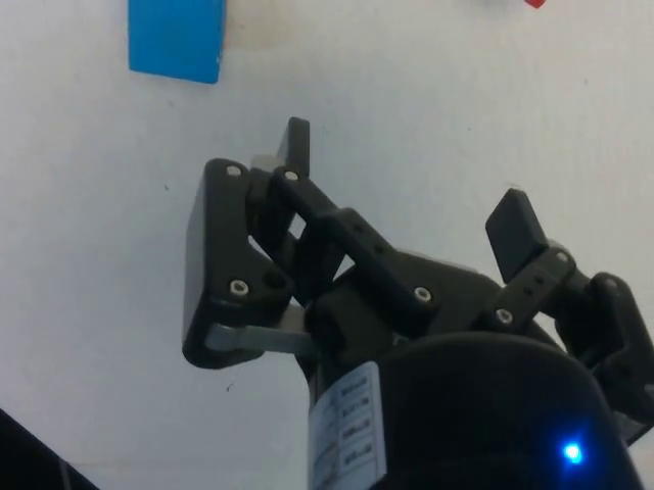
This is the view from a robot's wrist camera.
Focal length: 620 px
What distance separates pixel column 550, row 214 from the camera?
Depth: 49.1 centimetres.
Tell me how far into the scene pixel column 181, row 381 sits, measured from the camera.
Its depth is about 61.5 centimetres.
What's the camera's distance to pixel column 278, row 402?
64.6 centimetres, roughly.
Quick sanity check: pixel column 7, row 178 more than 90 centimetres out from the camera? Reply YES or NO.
NO
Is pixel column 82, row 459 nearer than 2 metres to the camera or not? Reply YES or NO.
YES
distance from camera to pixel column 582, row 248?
51.6 centimetres, roughly.
